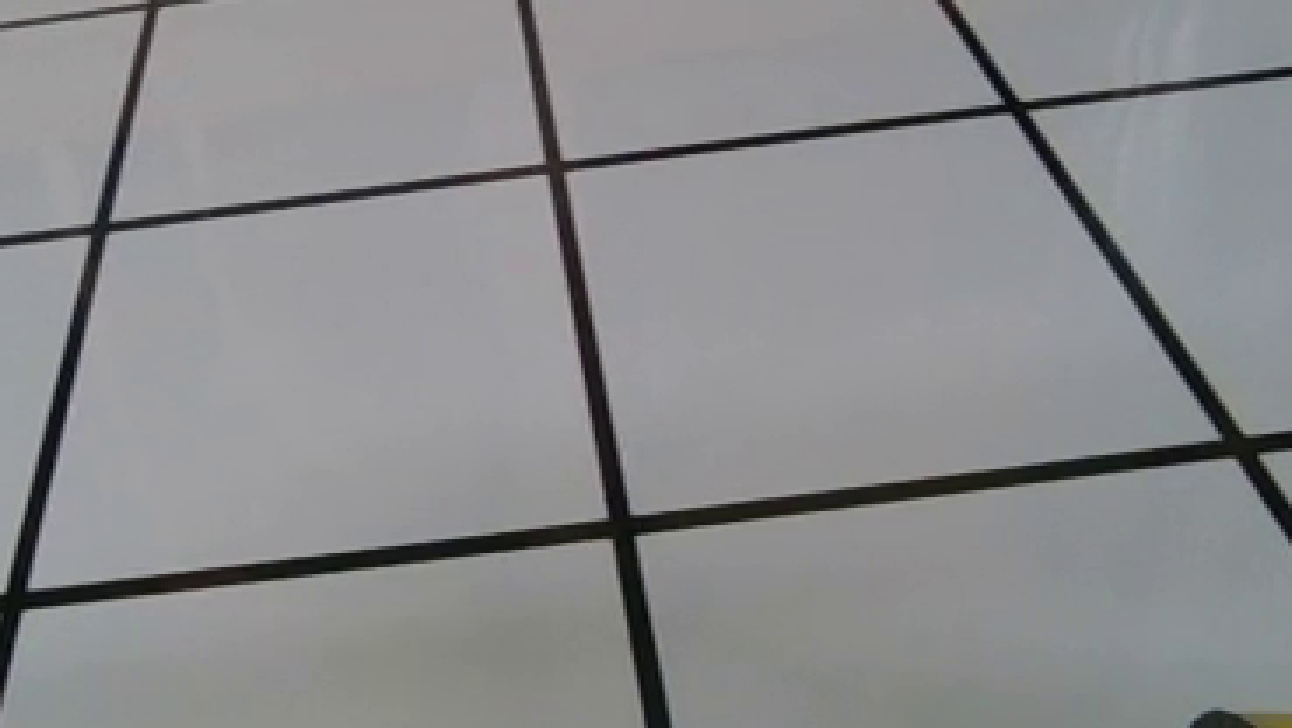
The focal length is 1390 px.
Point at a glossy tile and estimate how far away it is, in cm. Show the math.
Pixel: (793, 26)
Opposite edges: (547, 57), (936, 7)
Size in the image = sqrt((936 - 547)^2 + (57 - 7)^2) = 392 px
Real size ≈ 9.5 cm
Depth = focal length * real size / size in the image = 1390 * 9.5 / 392 = 33.7 cm
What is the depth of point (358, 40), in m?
0.35
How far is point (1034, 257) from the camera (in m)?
0.26
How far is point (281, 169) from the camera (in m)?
0.31
